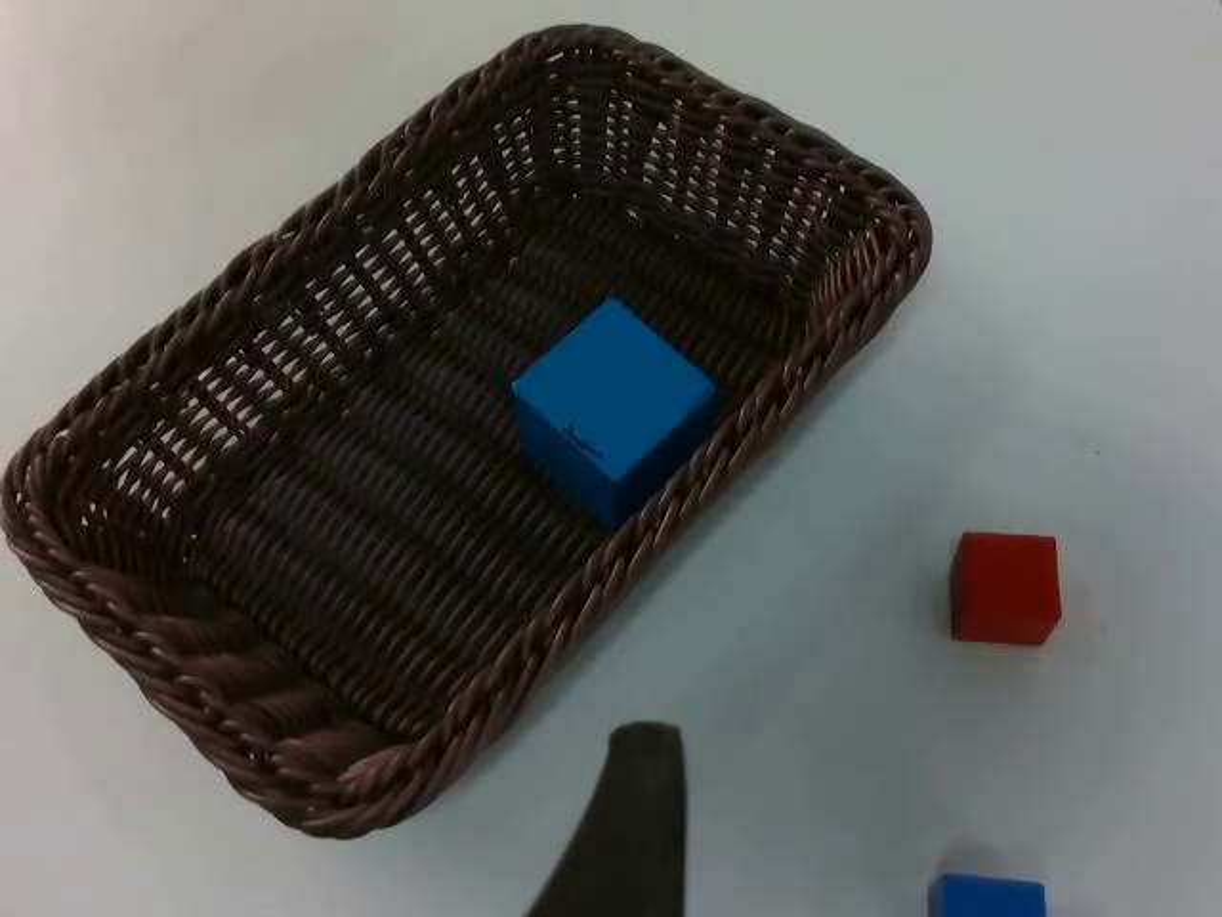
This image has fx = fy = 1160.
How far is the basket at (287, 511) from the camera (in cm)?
39.8
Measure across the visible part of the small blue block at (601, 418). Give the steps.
True size ≈ 6.3 cm
Edges: (551, 474), (669, 346)
Size in pixels = √((669 - 551)² + (474 - 346)²) = 174 px
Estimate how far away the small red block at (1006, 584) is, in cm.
39.0
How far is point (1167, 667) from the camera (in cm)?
39.1
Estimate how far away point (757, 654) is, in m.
0.402
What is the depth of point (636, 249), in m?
0.479
